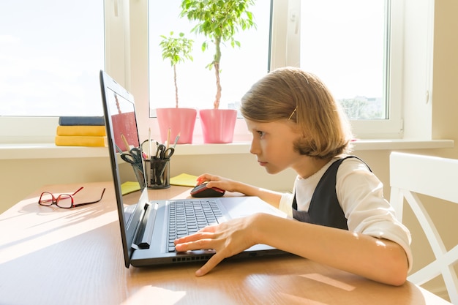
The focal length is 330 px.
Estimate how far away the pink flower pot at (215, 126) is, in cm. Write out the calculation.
Opposite edges: (199, 116), (236, 116)
True size across the view ≈ 16.0 cm
Size in the image = 236 - 199 = 37 px
Depth = focal length × true size / size in the image = 330 × 16.0 / 37 = 142.7 cm
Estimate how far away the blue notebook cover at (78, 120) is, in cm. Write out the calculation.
Opposite edges: (58, 120), (104, 120)
True size across the view ≈ 17.6 cm
Size in the image = 104 - 58 = 46 px
Depth = focal length × true size / size in the image = 330 × 17.6 / 46 = 126.3 cm
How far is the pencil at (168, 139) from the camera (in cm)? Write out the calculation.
Opposite edges: (169, 128), (167, 148)
True size across the view ≈ 7.2 cm
Size in the image = √((169 - 167)² + (148 - 128)²) = 20 px
Depth = focal length × true size / size in the image = 330 × 7.2 / 20 = 118.8 cm
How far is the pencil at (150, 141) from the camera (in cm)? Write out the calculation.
Opposite edges: (149, 127), (150, 158)
True size across the view ≈ 10.6 cm
Size in the image = √((150 - 149)² + (158 - 127)²) = 31 px
Depth = focal length × true size / size in the image = 330 × 10.6 / 31 = 112.8 cm
